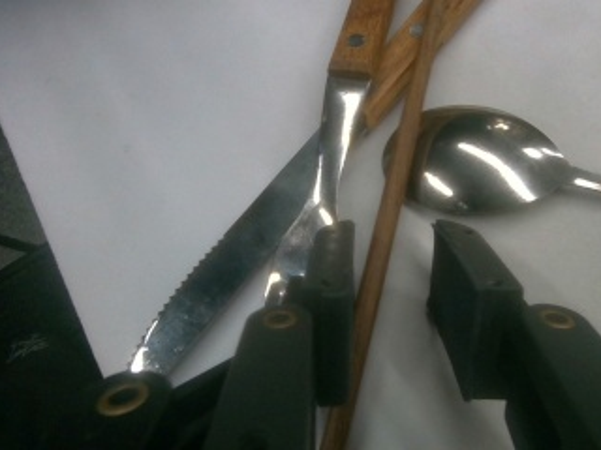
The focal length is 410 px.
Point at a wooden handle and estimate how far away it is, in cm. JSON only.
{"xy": [355, 59], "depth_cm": 11.8}
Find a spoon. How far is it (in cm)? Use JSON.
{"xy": [491, 164], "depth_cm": 11.9}
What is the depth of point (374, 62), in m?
0.119
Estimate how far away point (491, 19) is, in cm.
14.4
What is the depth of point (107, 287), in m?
0.123
